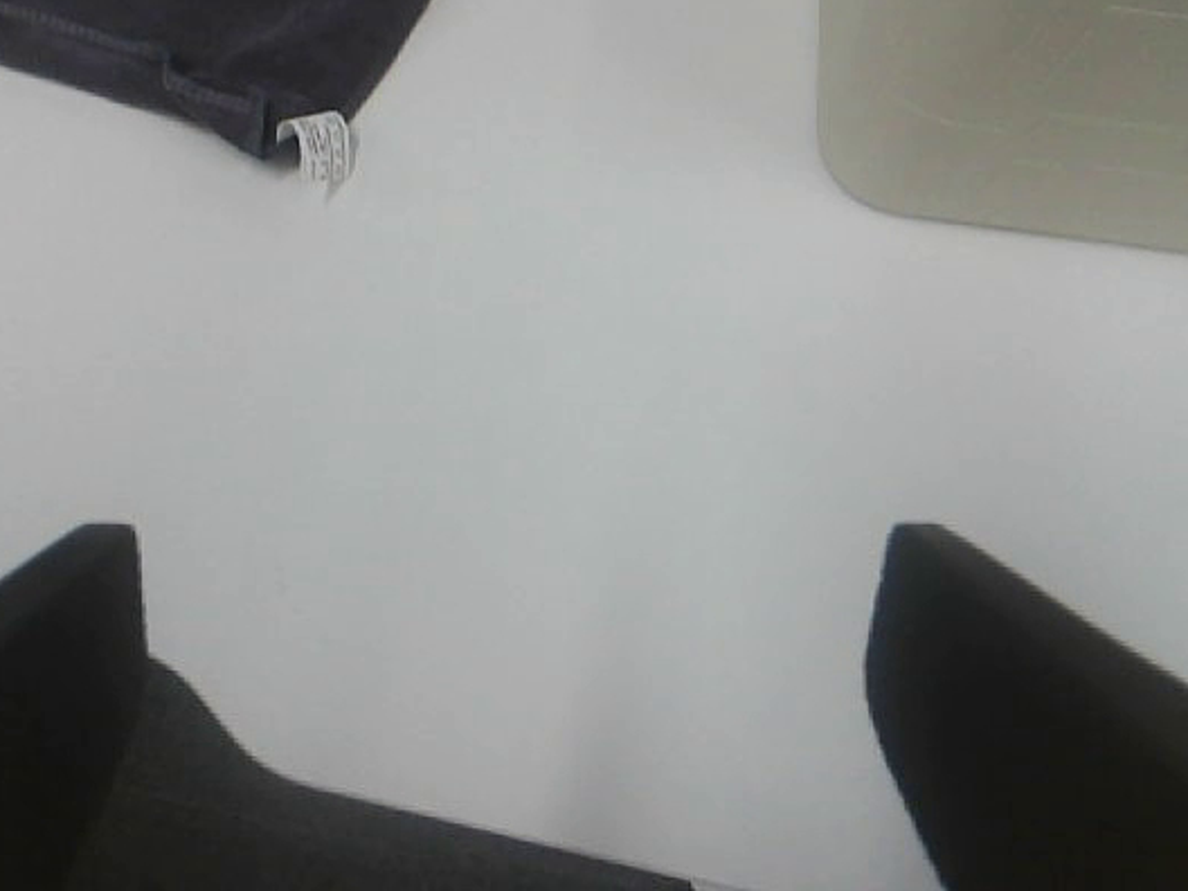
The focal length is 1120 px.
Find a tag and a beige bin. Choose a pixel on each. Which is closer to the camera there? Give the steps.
Tag: pixel (325, 136), depth ≈ 39.8 cm
Beige bin: pixel (1027, 57), depth ≈ 31.4 cm
Compare the depths: 31.4 < 39.8
Closer to the camera: beige bin
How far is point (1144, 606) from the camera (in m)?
0.347
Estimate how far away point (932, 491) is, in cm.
36.0
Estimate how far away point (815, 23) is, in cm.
43.7
